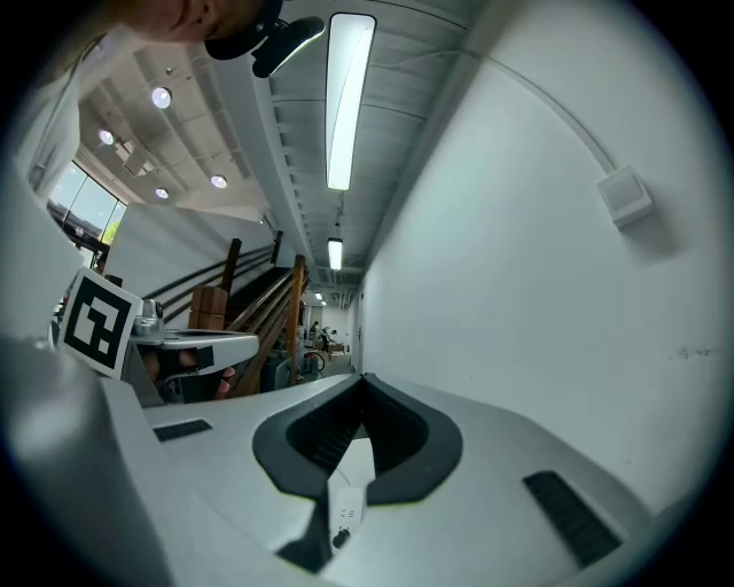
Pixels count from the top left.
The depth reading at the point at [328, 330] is four hundred eighty centimetres.
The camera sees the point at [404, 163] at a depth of one hundred thirty-three centimetres.
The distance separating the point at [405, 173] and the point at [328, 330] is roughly four hundred thirty-three centimetres.
